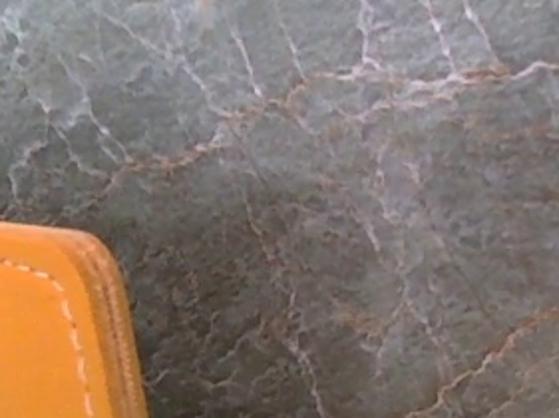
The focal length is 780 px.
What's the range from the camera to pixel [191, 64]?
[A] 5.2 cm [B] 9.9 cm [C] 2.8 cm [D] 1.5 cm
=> B
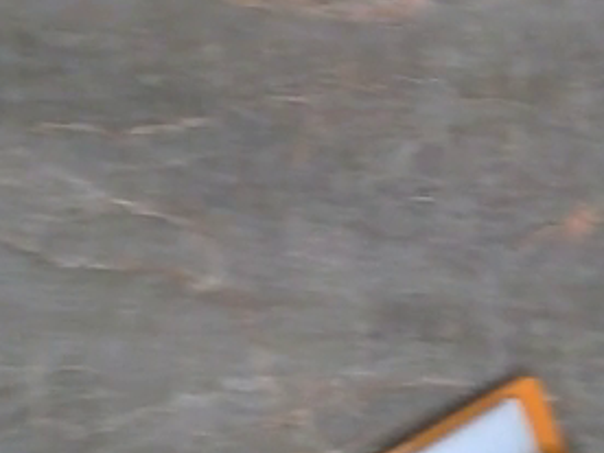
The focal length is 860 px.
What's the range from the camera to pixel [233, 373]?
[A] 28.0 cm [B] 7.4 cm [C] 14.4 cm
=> A
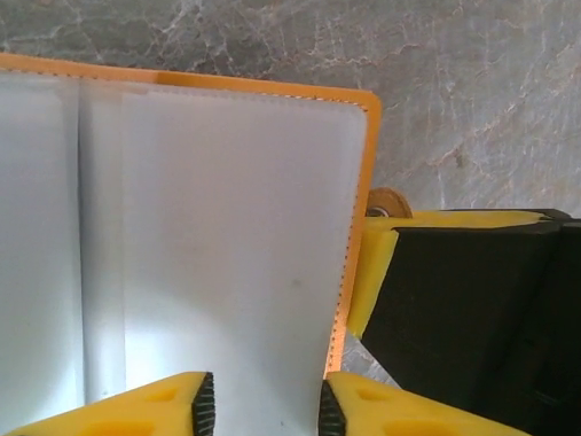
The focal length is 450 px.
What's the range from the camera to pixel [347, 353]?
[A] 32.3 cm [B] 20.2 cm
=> B
